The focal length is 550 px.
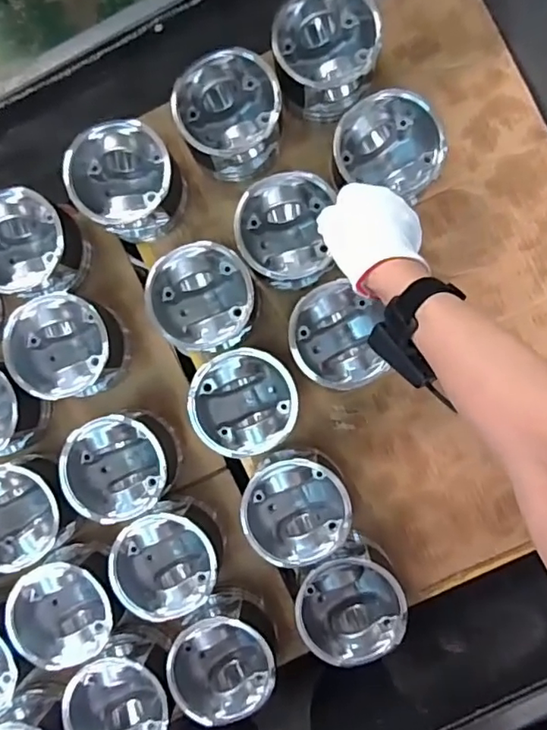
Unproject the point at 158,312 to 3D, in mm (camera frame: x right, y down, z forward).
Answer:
(-124, -57, 594)

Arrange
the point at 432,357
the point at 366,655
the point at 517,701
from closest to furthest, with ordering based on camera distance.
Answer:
the point at 432,357
the point at 517,701
the point at 366,655

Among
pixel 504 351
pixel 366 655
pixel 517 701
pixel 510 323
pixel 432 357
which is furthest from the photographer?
pixel 510 323

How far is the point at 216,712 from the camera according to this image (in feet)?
1.90

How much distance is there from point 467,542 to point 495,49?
582 mm

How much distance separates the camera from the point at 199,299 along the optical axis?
0.63 metres

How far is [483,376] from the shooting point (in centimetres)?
39.4

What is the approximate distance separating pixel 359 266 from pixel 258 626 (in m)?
0.41

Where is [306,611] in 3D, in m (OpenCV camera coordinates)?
(0.036, 0.268, 0.600)

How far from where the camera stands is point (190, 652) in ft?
2.05

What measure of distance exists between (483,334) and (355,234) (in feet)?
0.56

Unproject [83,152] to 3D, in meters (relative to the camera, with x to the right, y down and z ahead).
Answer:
(-0.208, -0.231, 0.598)

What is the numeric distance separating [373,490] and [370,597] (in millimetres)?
118

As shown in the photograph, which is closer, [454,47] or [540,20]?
[540,20]

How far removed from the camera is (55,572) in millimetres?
594

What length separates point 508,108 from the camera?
64.5 centimetres

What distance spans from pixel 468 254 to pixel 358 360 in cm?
19.7

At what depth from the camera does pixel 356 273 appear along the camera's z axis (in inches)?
19.72

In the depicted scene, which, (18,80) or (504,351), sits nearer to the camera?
(504,351)

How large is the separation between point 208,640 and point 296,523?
0.15 m

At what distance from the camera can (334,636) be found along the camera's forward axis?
59.7 centimetres

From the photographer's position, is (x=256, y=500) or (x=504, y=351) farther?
(x=256, y=500)

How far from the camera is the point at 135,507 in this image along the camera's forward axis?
582 mm
